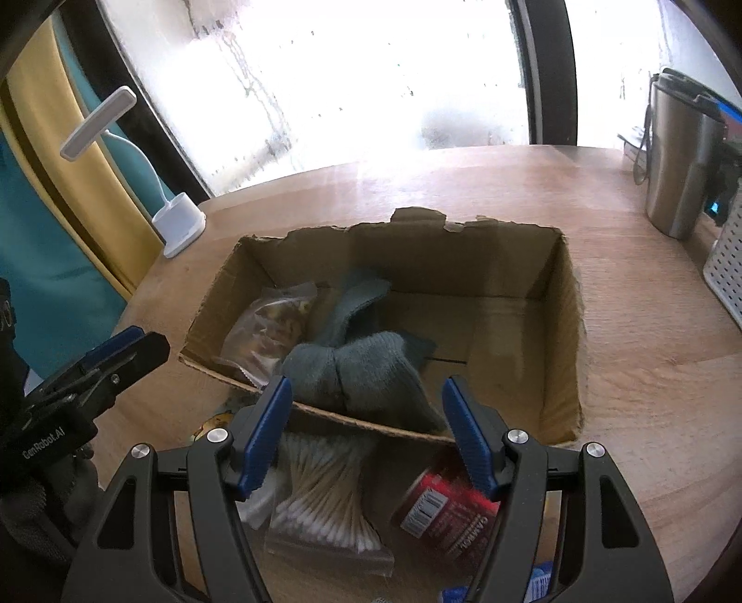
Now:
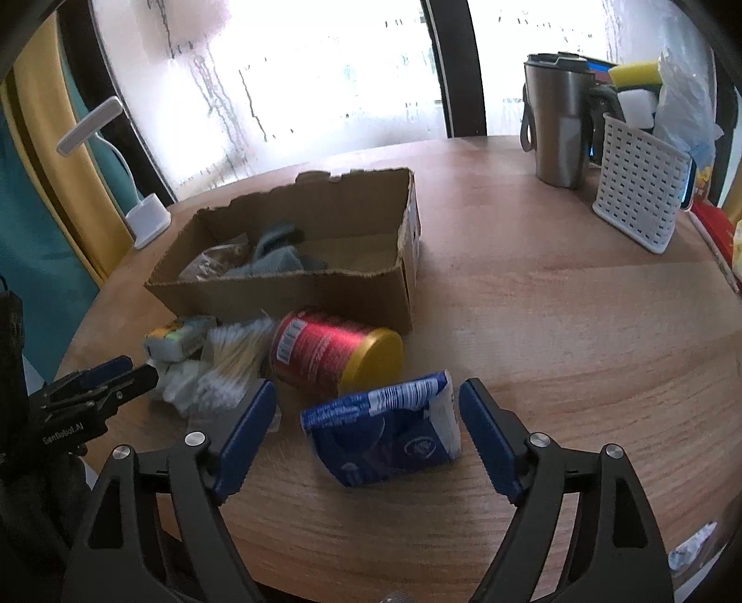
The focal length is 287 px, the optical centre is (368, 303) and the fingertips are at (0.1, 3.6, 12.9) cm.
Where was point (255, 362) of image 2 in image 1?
[353, 496]
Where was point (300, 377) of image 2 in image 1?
[432, 550]
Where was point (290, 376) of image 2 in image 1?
[415, 543]
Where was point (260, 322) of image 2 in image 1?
[357, 443]
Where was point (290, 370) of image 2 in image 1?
[419, 541]
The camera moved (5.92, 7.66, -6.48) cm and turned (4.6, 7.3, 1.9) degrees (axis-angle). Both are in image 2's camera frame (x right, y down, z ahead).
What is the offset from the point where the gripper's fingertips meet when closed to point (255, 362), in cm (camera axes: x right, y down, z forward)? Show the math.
Match in image 1: (353, 496)
Lens distortion: too large to triangulate
Estimated depth ≈ 18.8 cm
Right of the camera ≈ -8.0 cm
Down from the camera ≈ 4.2 cm
Offset = (right, down, depth) - fingertips = (-8.0, 4.2, 18.8) - (0.1, 3.6, 12.9) = (-8.1, 0.6, 5.9) cm
Would the fingertips close on that exact spot? no
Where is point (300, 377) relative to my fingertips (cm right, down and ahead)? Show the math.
Match in image 1: (432, 550)
Lens distortion: too large to triangulate
Estimated depth ≈ 15.0 cm
Right of the camera ≈ -3.7 cm
Down from the camera ≈ 4.1 cm
Offset = (right, down, depth) - fingertips = (-3.7, 4.1, 15.0) - (0.1, 3.6, 12.9) = (-3.8, 0.5, 2.1) cm
Would the fingertips close on that exact spot? no
